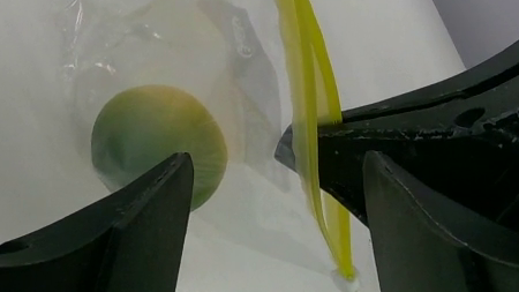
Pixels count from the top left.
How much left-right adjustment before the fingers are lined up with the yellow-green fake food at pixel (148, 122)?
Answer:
For the yellow-green fake food at pixel (148, 122): 6.3 centimetres left.
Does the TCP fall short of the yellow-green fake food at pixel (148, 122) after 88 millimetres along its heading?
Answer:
No
